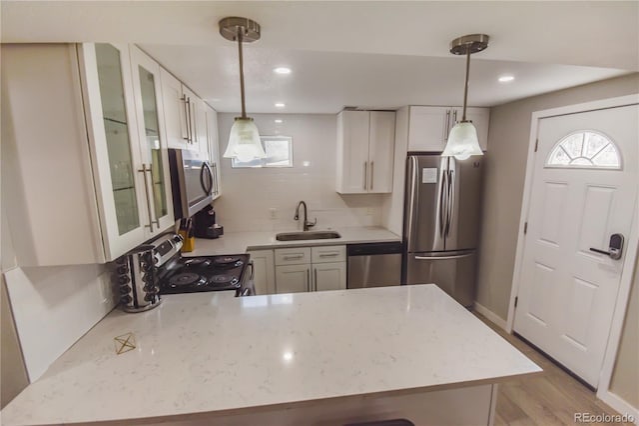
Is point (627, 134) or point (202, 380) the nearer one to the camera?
point (202, 380)

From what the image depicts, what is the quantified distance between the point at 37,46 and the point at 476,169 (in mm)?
3212

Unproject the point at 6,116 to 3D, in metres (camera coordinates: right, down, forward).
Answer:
(-1.01, -0.31, 0.90)

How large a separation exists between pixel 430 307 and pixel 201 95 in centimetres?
230

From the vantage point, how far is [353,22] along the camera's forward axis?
0.84m

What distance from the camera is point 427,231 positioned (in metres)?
2.92

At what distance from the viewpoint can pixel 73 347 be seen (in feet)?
3.85

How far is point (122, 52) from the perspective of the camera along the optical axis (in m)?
1.20

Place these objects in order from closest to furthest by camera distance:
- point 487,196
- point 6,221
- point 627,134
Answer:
1. point 6,221
2. point 627,134
3. point 487,196

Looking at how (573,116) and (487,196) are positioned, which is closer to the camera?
(573,116)

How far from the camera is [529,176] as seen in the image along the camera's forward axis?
8.12ft

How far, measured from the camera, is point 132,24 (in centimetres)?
83

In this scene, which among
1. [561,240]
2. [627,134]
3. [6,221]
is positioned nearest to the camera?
[6,221]

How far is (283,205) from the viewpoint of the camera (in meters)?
3.38

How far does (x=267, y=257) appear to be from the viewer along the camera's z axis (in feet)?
9.29

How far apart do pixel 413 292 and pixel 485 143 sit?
217cm

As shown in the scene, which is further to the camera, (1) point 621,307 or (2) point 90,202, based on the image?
(1) point 621,307

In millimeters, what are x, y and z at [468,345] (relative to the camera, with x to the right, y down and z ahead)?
(626, 555, 1174)

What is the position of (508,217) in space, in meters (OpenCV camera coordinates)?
(1.85, 0.04, 2.73)

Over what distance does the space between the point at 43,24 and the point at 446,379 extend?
1675 mm

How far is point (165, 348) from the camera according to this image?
1.17 metres

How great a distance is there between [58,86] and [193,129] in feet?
4.05

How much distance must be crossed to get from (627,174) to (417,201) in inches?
56.9
